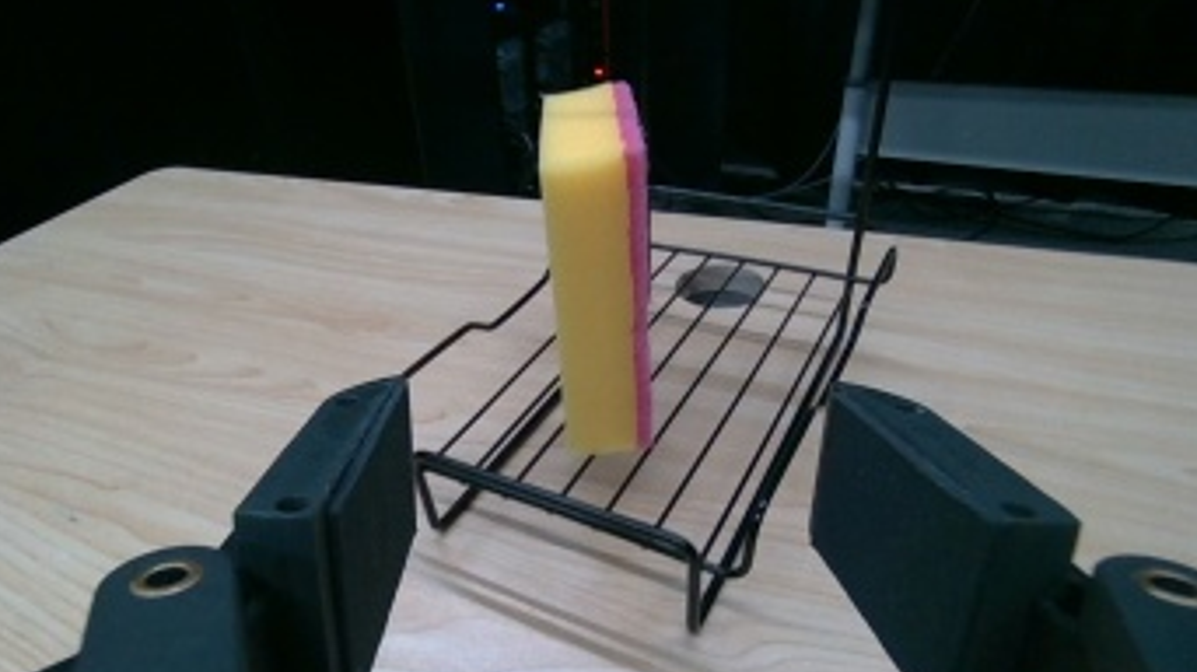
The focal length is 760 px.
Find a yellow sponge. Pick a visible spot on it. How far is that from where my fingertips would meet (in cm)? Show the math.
Where the fingertips would meet: at (611, 453), depth ≈ 11.2 cm
Yellow sponge: at (593, 274), depth ≈ 22.8 cm
Forward = object depth − fingertip depth = 22.8 − 11.2 = 11.6 cm
Right of the fingertips ≈ 0.4 cm
Down from the fingertips ≈ -4.7 cm
Distance = √(forward² + right² + down²) = √(11.6² + 0.4² + (-4.7)²) = 12.5 cm
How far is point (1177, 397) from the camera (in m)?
0.318
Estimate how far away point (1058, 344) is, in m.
0.355
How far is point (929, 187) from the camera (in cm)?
185.2
